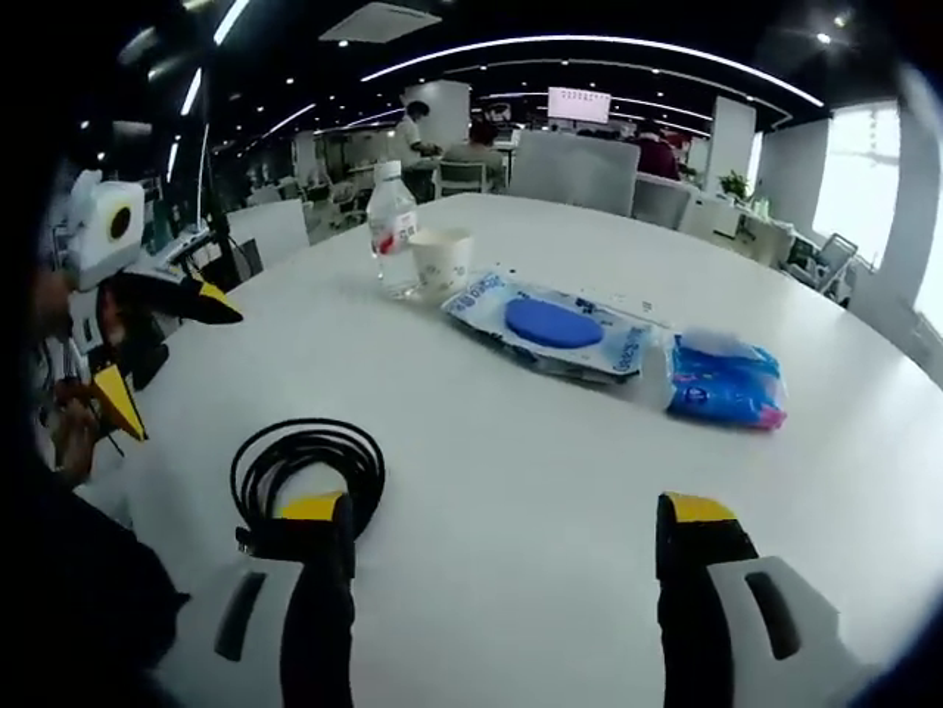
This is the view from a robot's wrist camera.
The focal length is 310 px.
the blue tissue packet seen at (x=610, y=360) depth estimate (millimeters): 278
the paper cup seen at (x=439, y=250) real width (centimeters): 6
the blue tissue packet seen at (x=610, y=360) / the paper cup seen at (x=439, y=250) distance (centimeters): 22
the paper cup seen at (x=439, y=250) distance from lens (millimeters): 330
